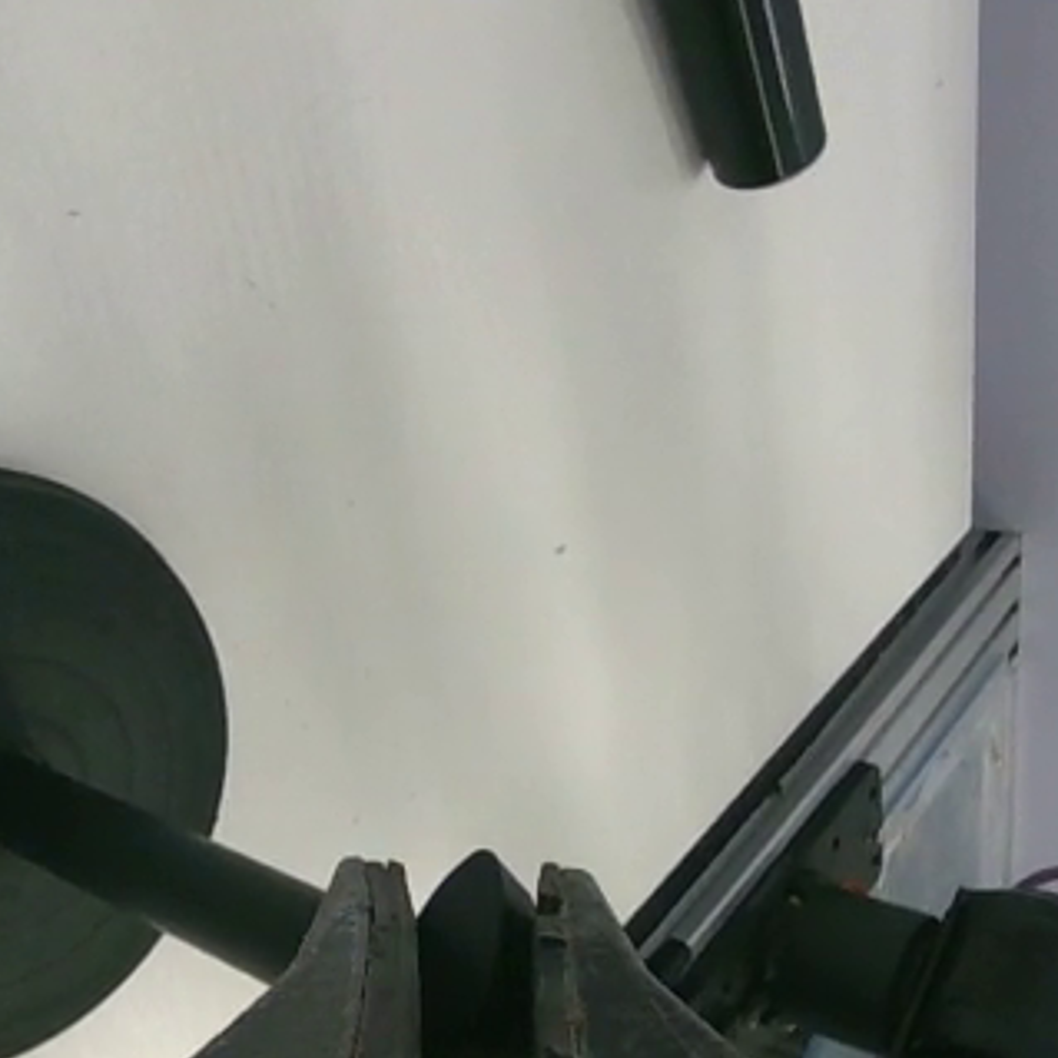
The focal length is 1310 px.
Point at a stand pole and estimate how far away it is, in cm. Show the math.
Position in the image: (150, 870)
Endpoints: (114, 903), (154, 816)
Apparent size = √((154 - 114)² + (903 - 816)²) = 96 px
Physical size ≈ 1.5 cm
Depth = focal length · physical size / apparent size = 1310 · 1.5 / 96 = 20.5 cm
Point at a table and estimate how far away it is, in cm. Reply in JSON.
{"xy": [266, 260], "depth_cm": 27.7}
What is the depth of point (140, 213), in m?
0.250
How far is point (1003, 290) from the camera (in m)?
0.667
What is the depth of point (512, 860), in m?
0.401
